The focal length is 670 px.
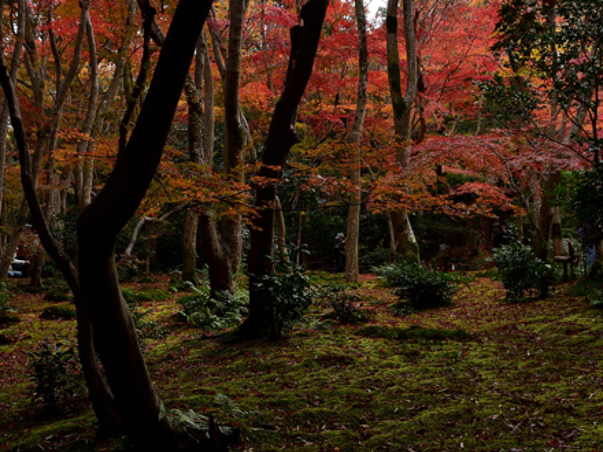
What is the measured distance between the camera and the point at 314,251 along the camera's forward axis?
19.9 meters

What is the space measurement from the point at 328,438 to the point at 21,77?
14285 mm

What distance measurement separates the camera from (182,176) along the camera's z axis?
8.18 m

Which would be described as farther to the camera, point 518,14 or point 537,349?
point 537,349

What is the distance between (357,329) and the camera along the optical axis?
8.67 metres

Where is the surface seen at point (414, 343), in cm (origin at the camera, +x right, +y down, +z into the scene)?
(130, 140, 811)

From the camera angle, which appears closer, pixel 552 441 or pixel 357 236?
pixel 552 441

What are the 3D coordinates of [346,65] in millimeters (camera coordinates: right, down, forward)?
(987, -3835, 16368)

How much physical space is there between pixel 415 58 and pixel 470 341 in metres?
8.34

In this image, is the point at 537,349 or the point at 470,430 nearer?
the point at 470,430

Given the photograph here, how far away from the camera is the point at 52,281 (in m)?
14.4

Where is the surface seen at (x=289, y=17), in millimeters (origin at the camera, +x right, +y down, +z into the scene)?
(-319, -4561, 14844)

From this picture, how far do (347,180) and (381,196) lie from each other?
2.59 ft

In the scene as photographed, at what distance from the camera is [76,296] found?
4433mm

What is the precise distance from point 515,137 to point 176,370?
816cm

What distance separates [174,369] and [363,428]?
8.71ft

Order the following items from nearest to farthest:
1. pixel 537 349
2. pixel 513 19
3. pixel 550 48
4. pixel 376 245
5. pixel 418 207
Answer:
1. pixel 513 19
2. pixel 537 349
3. pixel 550 48
4. pixel 418 207
5. pixel 376 245

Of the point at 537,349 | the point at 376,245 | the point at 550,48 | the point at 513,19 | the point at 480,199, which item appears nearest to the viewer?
the point at 513,19

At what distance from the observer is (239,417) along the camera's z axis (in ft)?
17.8

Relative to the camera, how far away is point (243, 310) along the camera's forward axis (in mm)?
9209

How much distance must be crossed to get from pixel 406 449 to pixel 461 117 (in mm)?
15768

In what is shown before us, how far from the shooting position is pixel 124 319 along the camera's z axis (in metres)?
4.34

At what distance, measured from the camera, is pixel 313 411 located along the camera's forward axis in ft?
18.6
